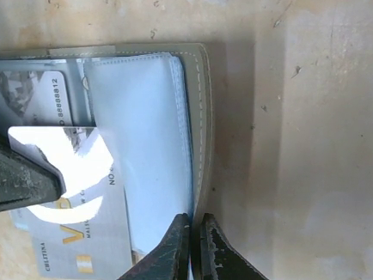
What distance along the pointing axis separates the jaws from the silver credit card @ <79, 227>? Measure in millimeters.
19 millimeters

Where's the silver credit card @ <79, 227> relative to the claw, left or right?
Left

